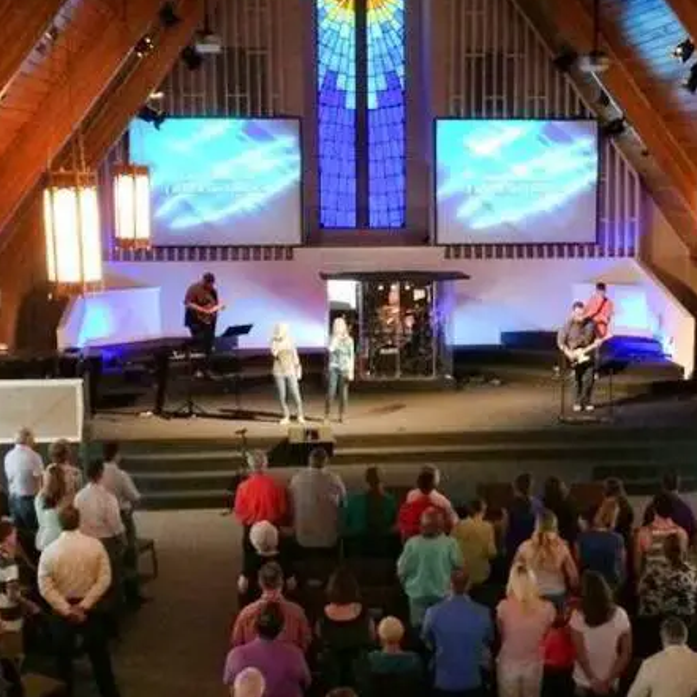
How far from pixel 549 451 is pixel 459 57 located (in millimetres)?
6844

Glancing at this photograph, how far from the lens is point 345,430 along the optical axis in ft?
49.7

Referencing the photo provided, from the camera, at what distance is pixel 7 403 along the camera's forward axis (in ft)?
42.4

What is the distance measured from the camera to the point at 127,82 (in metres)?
16.2

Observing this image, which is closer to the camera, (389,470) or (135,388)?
(389,470)

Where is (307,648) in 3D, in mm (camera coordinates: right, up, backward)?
(-217, -1597, -7341)

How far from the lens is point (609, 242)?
1950 cm

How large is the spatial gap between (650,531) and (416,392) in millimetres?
8652

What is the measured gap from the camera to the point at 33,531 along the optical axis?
10733 mm

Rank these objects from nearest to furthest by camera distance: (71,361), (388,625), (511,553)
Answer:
(388,625) → (511,553) → (71,361)

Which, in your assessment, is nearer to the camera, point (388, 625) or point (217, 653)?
point (388, 625)

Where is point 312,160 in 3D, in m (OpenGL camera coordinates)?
(-0.51, 2.65, -19.51)

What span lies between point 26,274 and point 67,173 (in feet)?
26.7

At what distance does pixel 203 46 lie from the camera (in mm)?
13894

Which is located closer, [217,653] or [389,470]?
[217,653]

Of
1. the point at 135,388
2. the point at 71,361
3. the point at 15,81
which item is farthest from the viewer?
the point at 135,388

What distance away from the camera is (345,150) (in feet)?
64.8

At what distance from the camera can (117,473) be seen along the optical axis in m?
10.1

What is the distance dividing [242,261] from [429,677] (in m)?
12.6

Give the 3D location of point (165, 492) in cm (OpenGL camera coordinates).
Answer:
(-184, -145, -1404)

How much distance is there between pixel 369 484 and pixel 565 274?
10.4 m

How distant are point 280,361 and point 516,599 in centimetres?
809

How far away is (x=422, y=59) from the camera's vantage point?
63.6ft
